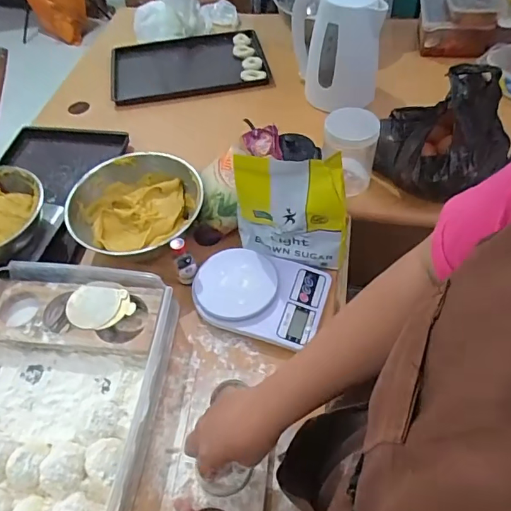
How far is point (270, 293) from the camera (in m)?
0.66
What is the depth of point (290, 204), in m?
0.63
